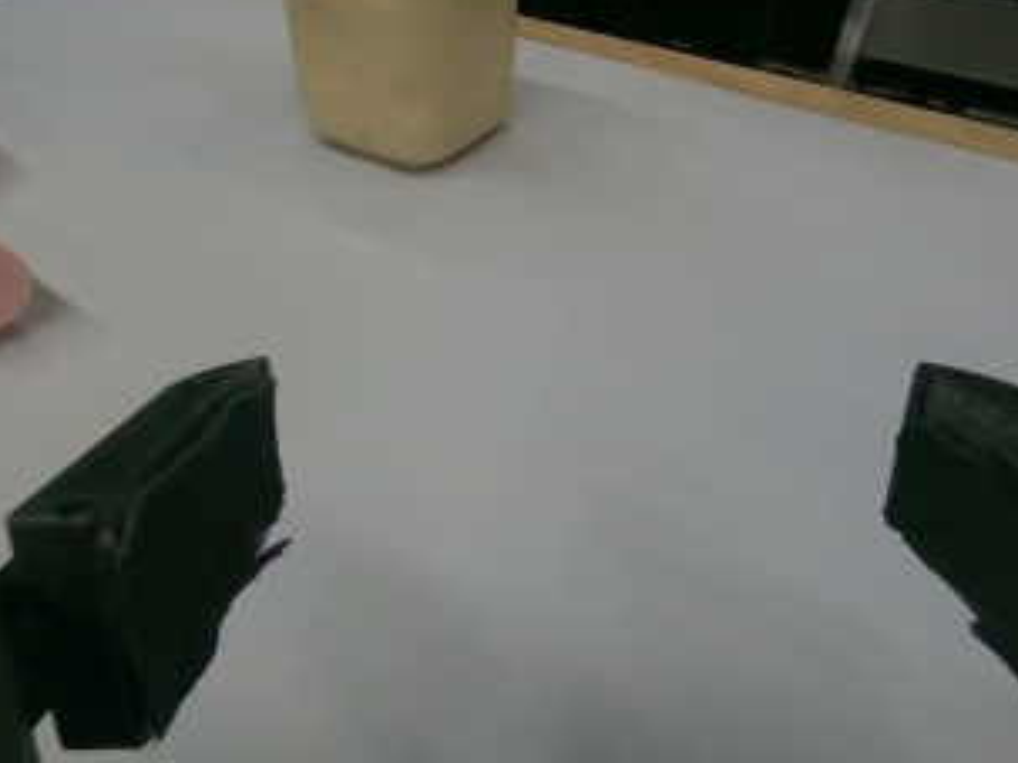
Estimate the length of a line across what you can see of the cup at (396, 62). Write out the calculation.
True size ≈ 9.8 cm
Endpoints: (293, 62), (512, 62)
Apparent size = 512 − 293 = 219 px
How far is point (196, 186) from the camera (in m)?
0.321
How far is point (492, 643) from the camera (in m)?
0.169
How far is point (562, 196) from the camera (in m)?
0.320
